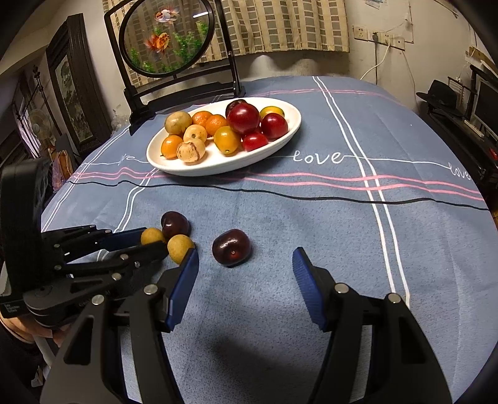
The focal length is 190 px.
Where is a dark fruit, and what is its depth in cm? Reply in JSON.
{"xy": [232, 249], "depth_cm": 14.5}
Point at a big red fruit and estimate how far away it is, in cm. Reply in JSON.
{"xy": [242, 118], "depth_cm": 21.8}
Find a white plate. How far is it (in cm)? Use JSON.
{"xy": [215, 163], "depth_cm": 20.1}
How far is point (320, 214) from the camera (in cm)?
17.1
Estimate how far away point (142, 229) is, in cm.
18.4
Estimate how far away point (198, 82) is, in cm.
102.1
